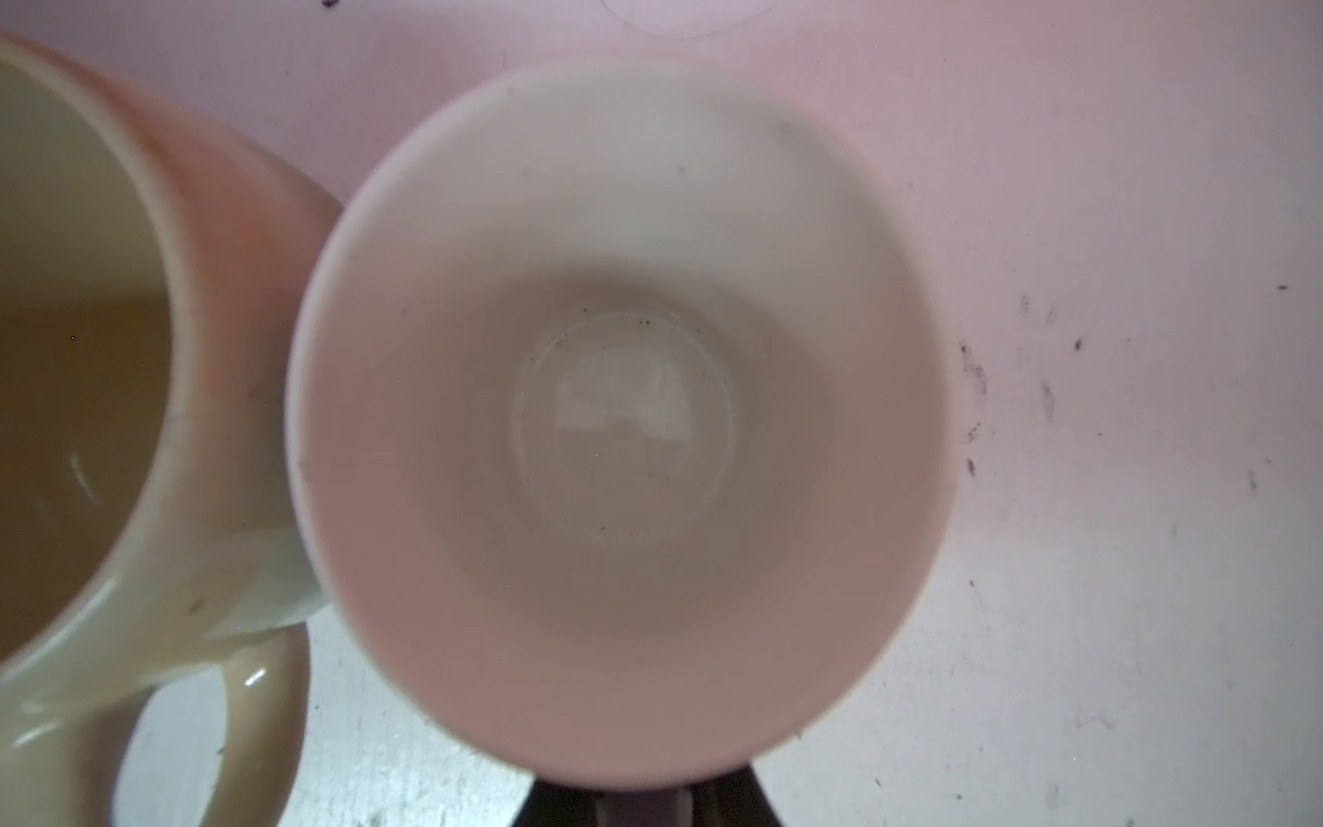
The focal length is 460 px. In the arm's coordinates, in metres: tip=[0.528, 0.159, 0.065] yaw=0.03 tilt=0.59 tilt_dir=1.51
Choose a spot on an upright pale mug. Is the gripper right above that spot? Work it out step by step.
Upright pale mug: at (616, 423)
Where the gripper would land: (633, 607)
Offset right in the image ≈ -0.006 m
Offset up in the image ≈ 0.052 m
Image right, in the arm's axes = (cos(yaw), sin(yaw)) = (cos(0.03), sin(0.03)) = (1.000, 0.030)
Image up, in the arm's axes = (-sin(yaw), cos(yaw)) = (-0.030, 1.000)
Move = offset right · image right + offset up · image up = -0.006 · (1.000, 0.030) + 0.052 · (-0.030, 1.000) = (-0.008, 0.052) m
New position = tip + move = (0.528, 0.159) + (-0.008, 0.052) = (0.520, 0.211) m
Length of the move = √((-0.008)² + 0.052²) = 0.053 m
Lined up (within 0.02 m)? 0.053 ≥ 0.02, so no
